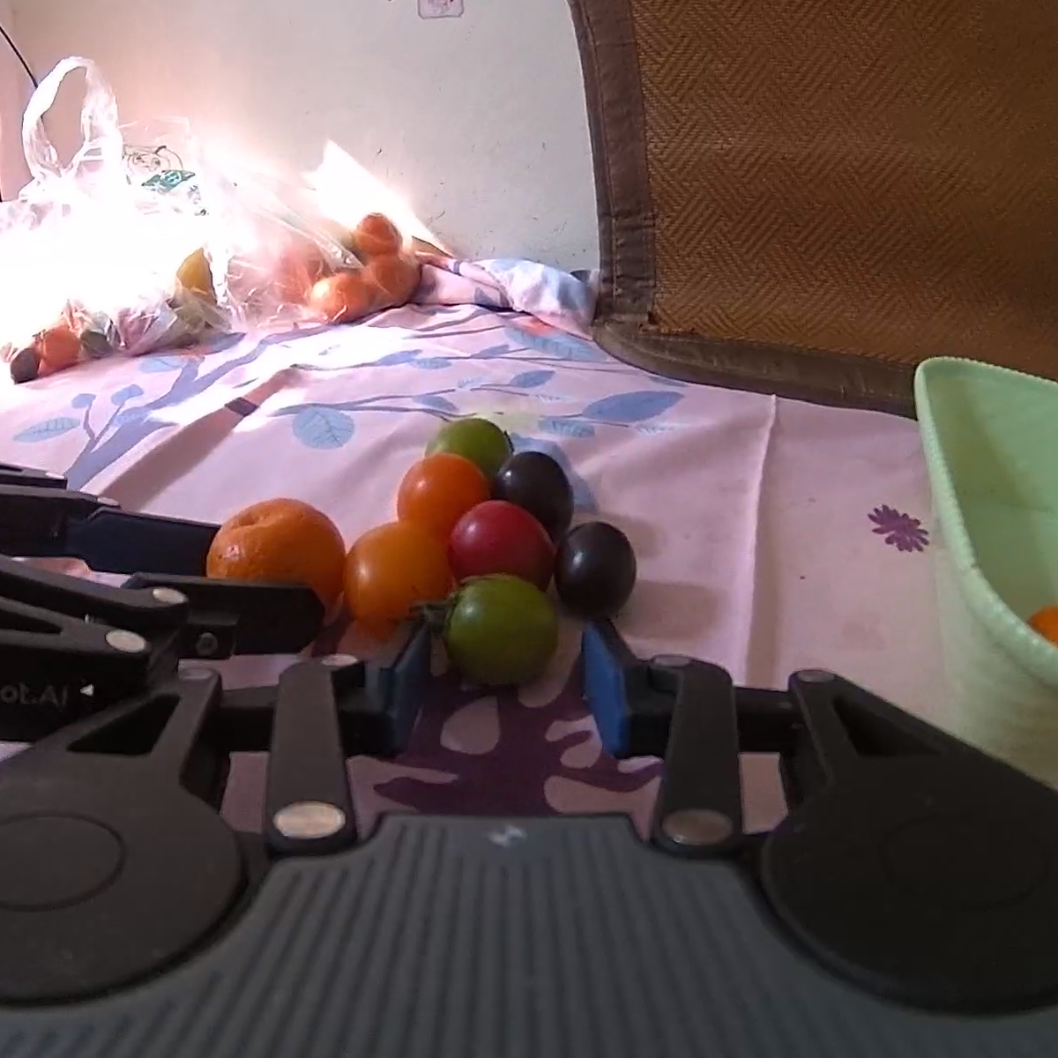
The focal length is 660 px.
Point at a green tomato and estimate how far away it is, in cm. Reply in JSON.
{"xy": [500, 629], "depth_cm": 15.0}
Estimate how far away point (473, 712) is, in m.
0.157
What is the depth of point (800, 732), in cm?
7.5
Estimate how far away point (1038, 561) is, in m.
0.184
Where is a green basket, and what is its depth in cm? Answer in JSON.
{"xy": [1039, 471], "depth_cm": 20.2}
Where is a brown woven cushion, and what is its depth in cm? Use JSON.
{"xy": [877, 145], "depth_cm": 29.4}
